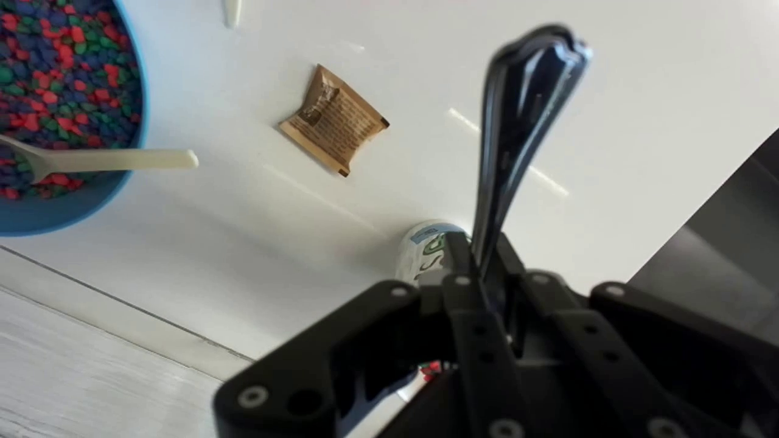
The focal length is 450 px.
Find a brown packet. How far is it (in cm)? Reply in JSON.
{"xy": [336, 122], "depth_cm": 28.9}
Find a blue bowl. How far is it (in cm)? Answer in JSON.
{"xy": [33, 216], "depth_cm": 25.1}
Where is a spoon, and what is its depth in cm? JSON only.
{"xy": [50, 162], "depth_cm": 23.7}
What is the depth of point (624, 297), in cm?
11.7
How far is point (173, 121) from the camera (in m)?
0.291
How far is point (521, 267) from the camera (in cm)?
13.8
